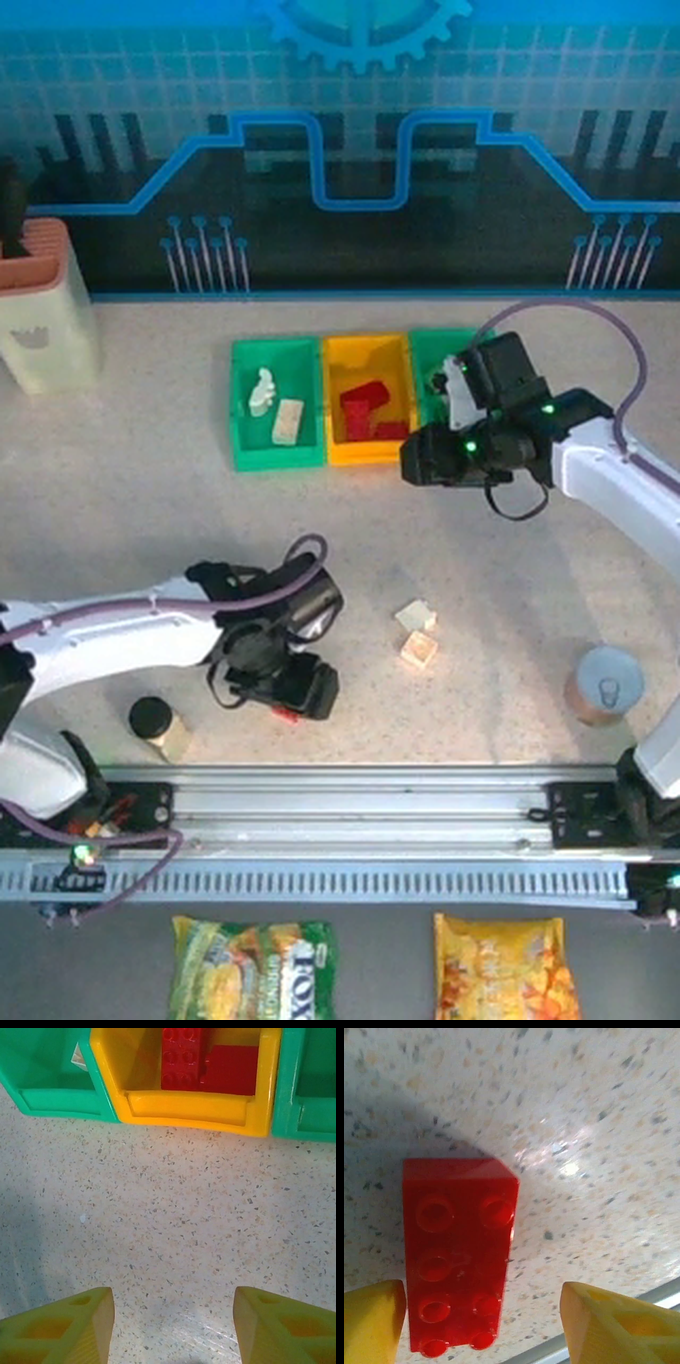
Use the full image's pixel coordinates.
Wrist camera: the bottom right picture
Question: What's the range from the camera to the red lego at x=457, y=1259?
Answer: About 7.9 cm

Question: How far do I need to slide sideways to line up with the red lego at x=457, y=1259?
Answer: Left by 0.7 cm

